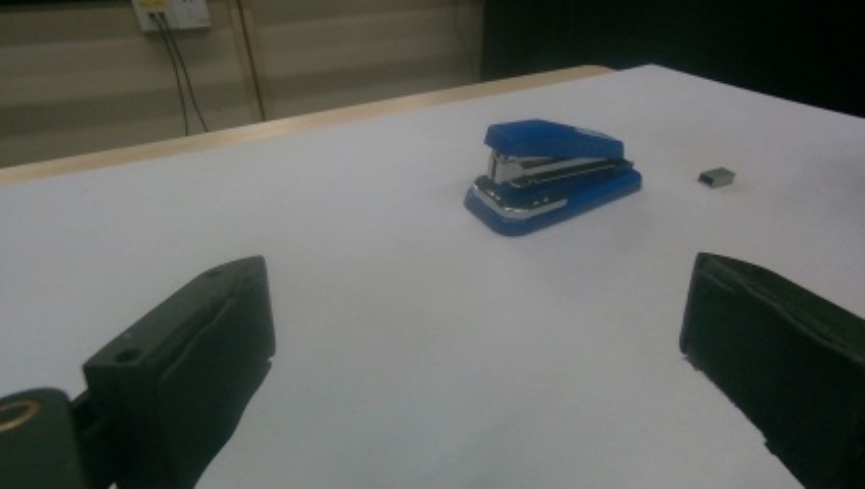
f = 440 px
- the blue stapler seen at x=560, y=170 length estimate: 11.5 cm
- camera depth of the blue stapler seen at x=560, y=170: 30.1 cm
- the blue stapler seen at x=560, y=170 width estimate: 6.8 cm
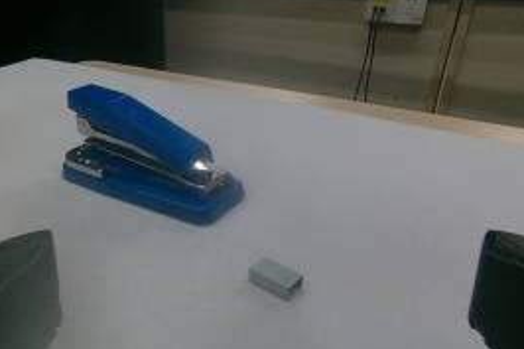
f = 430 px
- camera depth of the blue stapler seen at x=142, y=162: 28.1 cm
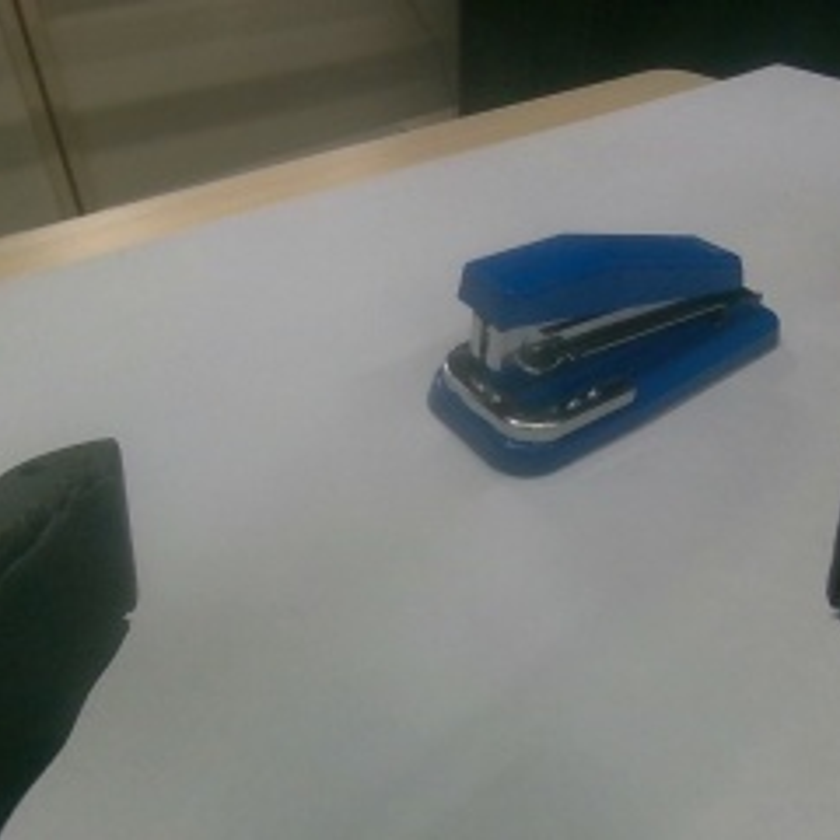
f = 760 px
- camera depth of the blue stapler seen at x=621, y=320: 25.7 cm
